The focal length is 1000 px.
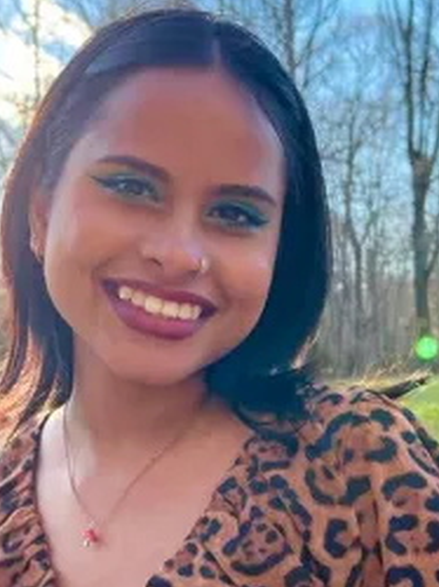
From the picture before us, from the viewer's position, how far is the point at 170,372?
1.25 meters

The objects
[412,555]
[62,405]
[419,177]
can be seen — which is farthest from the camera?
[419,177]

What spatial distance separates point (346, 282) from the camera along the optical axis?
30435mm

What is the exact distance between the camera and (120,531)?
1274mm

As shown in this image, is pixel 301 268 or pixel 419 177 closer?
pixel 301 268

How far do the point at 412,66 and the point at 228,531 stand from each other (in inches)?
976

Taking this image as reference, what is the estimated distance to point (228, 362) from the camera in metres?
1.36

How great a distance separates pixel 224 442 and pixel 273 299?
24 centimetres

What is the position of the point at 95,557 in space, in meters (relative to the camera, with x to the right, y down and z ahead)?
(-0.16, 0.33, 1.27)

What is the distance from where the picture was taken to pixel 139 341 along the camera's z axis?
1.24 metres

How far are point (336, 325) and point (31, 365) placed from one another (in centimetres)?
2833

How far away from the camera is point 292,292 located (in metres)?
1.42

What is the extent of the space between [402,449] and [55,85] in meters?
0.71

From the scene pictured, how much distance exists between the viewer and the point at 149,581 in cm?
116

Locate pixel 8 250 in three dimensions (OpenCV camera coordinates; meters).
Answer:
(-0.34, -0.07, 1.60)

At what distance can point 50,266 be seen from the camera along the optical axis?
1.30 meters

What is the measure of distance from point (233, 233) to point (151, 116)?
0.18 m

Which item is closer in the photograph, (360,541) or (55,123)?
(360,541)

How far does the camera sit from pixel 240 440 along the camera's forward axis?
1272 millimetres

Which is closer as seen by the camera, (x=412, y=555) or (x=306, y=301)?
(x=412, y=555)

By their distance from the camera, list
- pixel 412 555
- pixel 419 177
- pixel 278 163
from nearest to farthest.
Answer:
pixel 412 555 → pixel 278 163 → pixel 419 177

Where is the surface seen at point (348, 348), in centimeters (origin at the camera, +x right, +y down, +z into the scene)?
(387, 164, 3071)

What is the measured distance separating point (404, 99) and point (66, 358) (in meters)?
24.3
